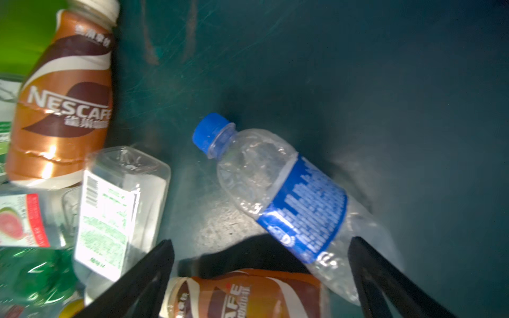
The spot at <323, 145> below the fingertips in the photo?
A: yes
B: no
B: no
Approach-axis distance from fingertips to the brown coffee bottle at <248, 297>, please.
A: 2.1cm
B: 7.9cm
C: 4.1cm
A: 2.1cm
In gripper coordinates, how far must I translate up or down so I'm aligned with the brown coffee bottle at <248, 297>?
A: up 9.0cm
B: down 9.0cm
B: down 9.0cm
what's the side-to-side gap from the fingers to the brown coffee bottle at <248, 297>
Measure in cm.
left 0.5cm
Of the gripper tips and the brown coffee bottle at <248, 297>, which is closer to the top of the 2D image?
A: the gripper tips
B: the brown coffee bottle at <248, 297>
A: the gripper tips
